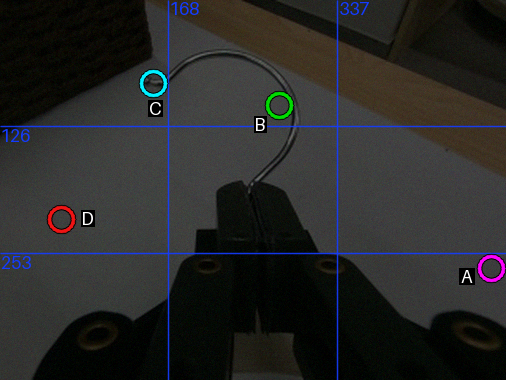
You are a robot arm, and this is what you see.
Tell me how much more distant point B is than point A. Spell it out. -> Seven centimetres
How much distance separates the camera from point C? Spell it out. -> Twenty-seven centimetres
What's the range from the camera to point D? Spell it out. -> Twenty centimetres
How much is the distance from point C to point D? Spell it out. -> Thirteen centimetres
